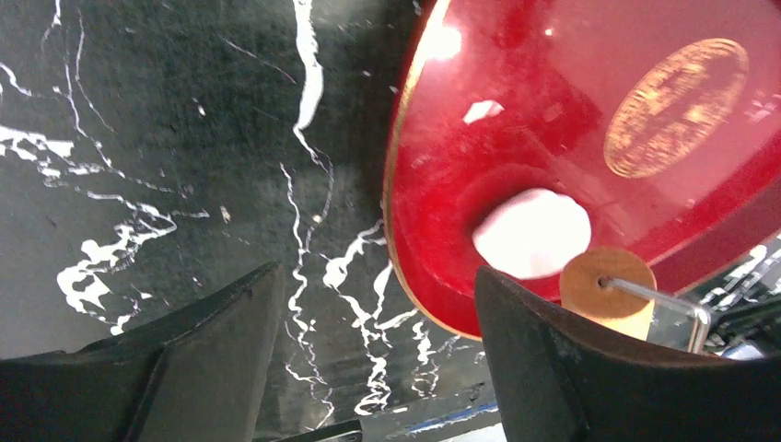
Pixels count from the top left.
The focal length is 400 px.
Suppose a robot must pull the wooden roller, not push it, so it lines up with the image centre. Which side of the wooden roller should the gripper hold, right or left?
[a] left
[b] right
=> a
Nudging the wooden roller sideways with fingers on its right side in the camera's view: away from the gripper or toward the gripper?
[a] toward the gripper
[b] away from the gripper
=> a
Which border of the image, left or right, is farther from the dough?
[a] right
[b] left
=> b
